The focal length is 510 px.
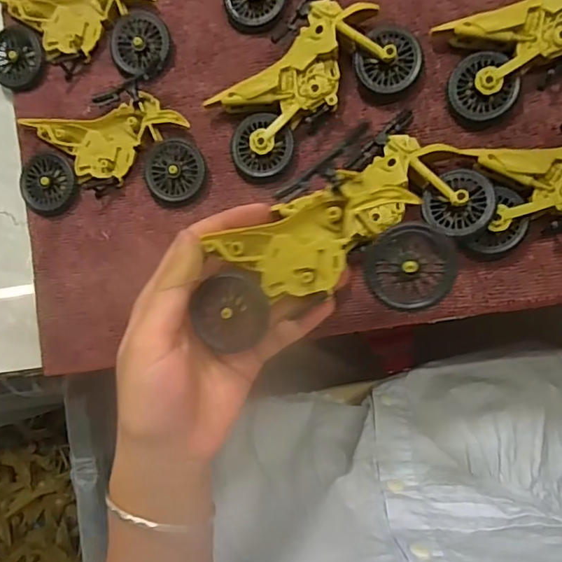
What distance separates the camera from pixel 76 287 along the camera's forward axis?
0.318 meters

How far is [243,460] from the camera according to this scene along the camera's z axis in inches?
17.45

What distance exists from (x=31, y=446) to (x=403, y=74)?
661mm

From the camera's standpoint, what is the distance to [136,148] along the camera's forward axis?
316mm

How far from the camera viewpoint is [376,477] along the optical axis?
0.343 meters

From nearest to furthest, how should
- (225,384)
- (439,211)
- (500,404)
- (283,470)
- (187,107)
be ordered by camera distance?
(225,384)
(439,211)
(187,107)
(500,404)
(283,470)

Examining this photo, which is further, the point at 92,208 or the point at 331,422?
the point at 331,422

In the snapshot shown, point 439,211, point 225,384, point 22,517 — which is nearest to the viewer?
point 225,384

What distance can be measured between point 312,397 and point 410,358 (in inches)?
7.84

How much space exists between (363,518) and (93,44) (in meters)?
0.338

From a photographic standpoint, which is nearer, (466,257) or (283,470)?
(466,257)

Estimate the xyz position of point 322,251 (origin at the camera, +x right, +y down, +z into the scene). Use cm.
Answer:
(1.8, -1.2, 23.4)

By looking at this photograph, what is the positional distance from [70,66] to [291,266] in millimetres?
207

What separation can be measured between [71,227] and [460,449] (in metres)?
0.307

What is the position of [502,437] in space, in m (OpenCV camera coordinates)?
(0.158, 0.113, 0.366)

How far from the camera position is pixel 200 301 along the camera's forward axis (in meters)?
0.244

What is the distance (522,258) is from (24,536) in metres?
0.753

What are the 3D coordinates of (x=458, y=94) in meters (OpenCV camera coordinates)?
(0.098, -0.102, 0.303)

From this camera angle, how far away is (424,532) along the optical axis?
295mm

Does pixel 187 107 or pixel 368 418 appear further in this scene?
pixel 368 418

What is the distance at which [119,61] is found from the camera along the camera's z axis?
0.322 metres

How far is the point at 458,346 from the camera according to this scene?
61.1 centimetres

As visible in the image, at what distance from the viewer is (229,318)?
0.239 metres
